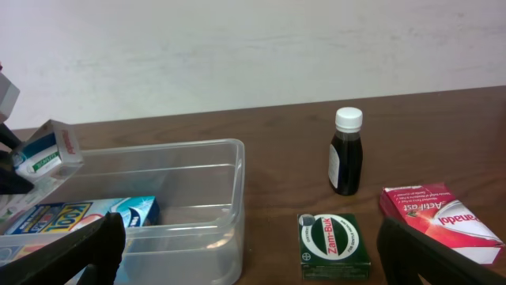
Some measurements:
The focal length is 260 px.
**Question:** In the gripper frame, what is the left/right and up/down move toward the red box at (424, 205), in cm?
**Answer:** Right 18 centimetres; down 10 centimetres

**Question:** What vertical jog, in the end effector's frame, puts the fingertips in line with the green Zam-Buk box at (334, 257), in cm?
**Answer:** Down 13 centimetres

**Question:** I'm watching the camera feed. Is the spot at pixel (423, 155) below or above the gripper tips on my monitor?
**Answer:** Above

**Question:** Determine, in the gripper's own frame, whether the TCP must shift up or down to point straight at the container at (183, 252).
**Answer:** Down

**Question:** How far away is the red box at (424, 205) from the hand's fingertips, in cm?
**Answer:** Approximately 25 centimetres

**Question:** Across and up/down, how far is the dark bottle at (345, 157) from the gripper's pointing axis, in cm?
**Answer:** Right 11 centimetres; down 8 centimetres

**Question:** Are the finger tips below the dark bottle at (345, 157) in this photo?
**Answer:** Yes

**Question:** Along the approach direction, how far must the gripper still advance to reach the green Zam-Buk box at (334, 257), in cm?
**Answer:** Approximately 10 centimetres

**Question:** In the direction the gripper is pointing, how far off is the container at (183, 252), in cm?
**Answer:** Approximately 8 centimetres

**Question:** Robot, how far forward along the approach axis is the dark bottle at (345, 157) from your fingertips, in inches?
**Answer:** Approximately 8 inches

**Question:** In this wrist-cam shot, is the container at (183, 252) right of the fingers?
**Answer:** No

